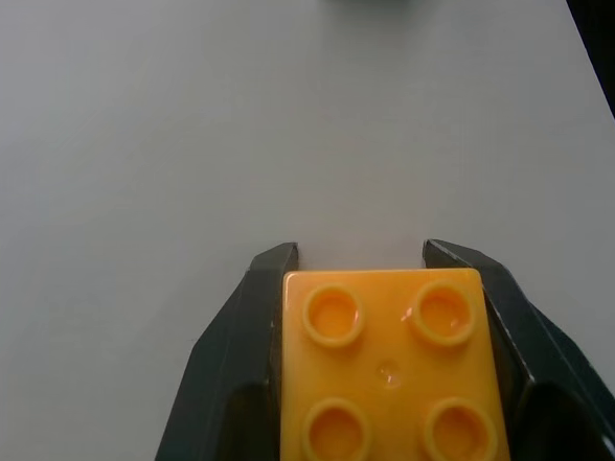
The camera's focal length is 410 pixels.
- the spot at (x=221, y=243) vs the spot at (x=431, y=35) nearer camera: The spot at (x=221, y=243).
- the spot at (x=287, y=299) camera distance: 7.0 centimetres.
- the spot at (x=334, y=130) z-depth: 11.6 centimetres.
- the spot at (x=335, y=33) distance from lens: 13.0 centimetres.
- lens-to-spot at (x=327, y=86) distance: 12.2 centimetres.
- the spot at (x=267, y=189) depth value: 11.0 centimetres.
